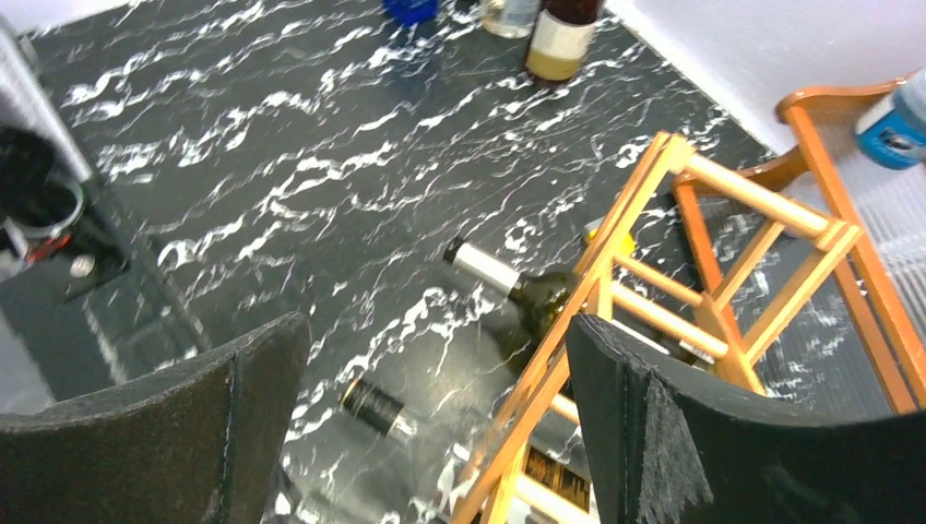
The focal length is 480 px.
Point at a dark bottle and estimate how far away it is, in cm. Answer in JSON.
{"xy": [564, 27], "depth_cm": 54.3}
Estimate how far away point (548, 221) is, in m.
0.55
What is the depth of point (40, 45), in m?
0.58
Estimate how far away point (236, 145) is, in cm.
54.7
